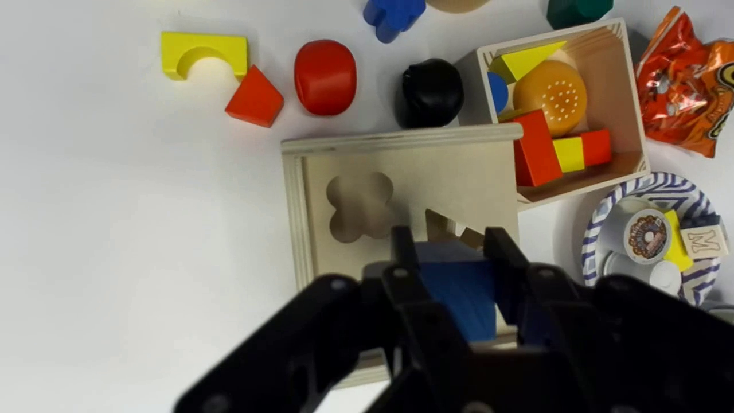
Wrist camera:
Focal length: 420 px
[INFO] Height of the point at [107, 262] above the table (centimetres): 0.0
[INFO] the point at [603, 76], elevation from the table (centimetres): 3.2
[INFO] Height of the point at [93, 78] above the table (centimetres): 0.0
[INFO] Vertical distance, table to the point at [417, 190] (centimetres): 13.2
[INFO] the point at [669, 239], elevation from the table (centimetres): 4.7
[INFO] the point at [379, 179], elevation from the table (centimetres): 13.1
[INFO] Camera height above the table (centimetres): 36.5
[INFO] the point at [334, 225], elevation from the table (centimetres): 12.8
